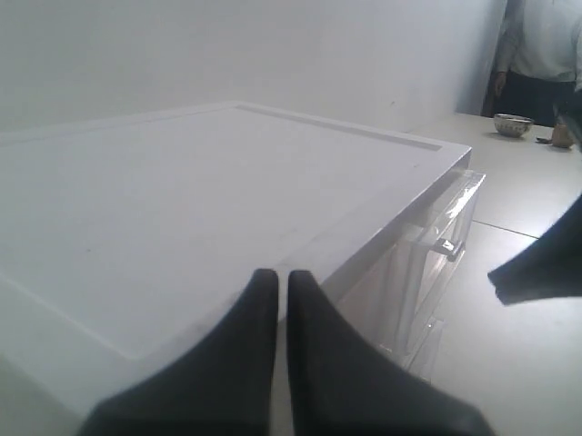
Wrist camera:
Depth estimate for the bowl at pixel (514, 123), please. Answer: Around 1589 millimeters.
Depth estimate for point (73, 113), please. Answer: Around 397 millimeters.
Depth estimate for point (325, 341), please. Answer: Around 79 millimeters.
